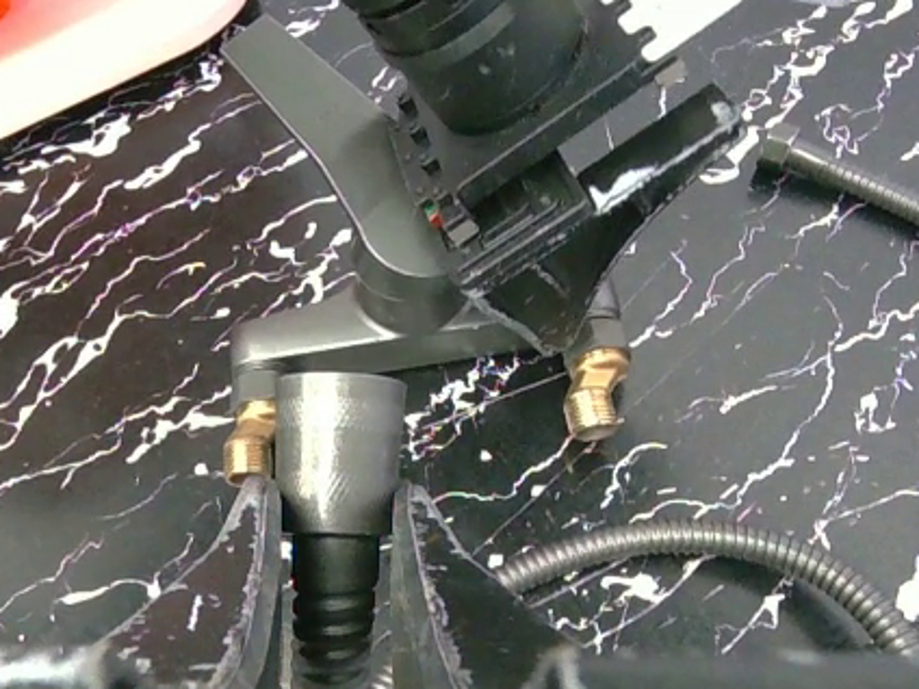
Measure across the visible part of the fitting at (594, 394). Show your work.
Physical span ≈ 4.0 cm
Endpoints: (588, 441), (602, 347)
Apparent span = √((602 - 588)² + (441 - 347)²) = 95 px
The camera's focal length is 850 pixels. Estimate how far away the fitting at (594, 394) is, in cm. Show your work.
Distance from the camera = focal length × physical span / apparent span = 850 × 4.0 / 95 = 35.8 cm
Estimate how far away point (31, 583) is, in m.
0.360
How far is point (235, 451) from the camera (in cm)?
35.6
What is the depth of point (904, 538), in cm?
32.1
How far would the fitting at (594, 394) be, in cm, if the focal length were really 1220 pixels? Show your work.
Distance from the camera = focal length × physical span / apparent span = 1220 × 4.0 / 95 = 51.4 cm
